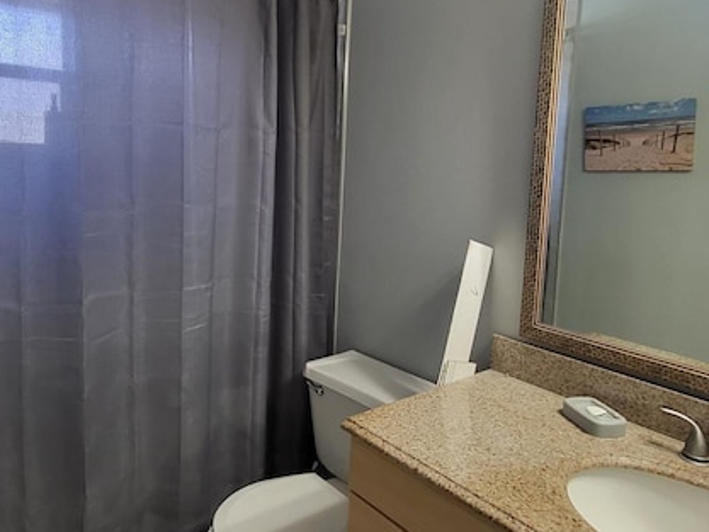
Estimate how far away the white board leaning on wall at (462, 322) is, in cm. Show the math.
Edge pixels: (484, 243), (453, 382)
True size ≈ 37.9 cm
Size in the image = sqrt((484 - 453)^2 + (382 - 243)^2) = 142 px
Focal length ≈ 590 px
Distance from the camera = focal length * true size / size in the image = 590 * 37.9 / 142 = 157.5 cm
